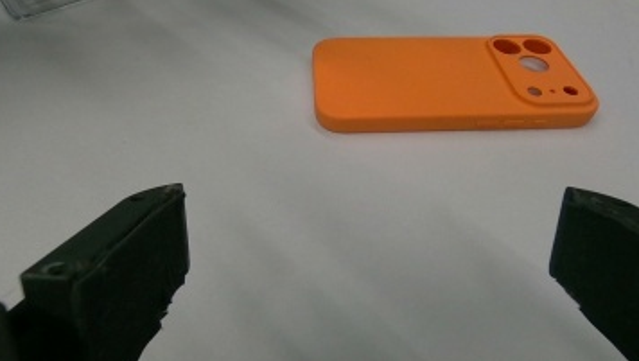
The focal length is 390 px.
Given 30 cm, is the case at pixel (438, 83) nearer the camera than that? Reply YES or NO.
YES
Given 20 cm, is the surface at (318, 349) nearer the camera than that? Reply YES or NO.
YES
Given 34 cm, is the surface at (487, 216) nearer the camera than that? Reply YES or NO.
YES
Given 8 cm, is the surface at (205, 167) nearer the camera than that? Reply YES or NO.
NO
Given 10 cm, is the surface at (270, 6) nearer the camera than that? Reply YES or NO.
NO
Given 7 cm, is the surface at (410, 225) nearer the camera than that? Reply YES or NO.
NO
